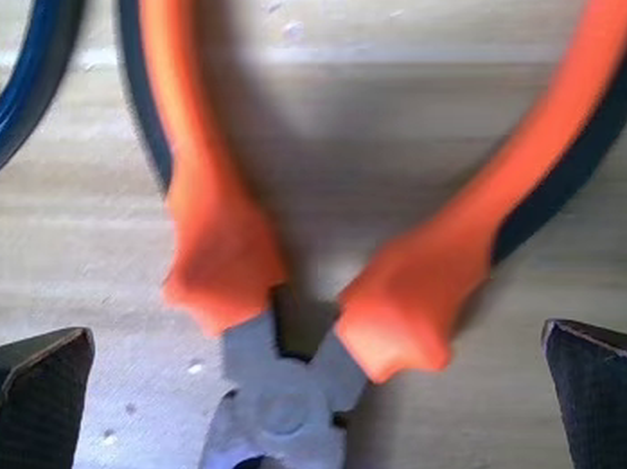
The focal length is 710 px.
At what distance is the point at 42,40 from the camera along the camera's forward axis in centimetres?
13.1

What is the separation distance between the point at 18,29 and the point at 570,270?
11.1cm

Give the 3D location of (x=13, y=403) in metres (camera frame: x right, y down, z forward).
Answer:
(-0.031, 0.018, 0.070)

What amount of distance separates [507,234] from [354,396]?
0.037 metres

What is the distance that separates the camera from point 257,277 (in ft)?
0.410

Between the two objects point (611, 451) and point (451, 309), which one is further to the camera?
point (451, 309)

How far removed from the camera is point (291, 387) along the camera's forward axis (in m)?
0.123

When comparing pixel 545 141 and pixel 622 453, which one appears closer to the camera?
pixel 622 453

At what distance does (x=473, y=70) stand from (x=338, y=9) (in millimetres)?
25

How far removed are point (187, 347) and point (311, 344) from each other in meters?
0.024

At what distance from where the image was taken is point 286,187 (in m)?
0.128

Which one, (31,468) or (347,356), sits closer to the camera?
(31,468)

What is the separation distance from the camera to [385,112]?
12.4cm

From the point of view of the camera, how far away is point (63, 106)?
5.32 inches

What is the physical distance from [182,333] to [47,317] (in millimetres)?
29

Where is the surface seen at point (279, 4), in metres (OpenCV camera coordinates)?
(-0.006, -0.040, 0.128)

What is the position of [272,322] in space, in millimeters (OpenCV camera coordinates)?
(-7, 16, 125)

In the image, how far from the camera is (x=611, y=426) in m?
0.086

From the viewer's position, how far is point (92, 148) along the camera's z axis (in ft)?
0.440

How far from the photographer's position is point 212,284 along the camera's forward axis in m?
0.124

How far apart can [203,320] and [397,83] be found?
0.053m
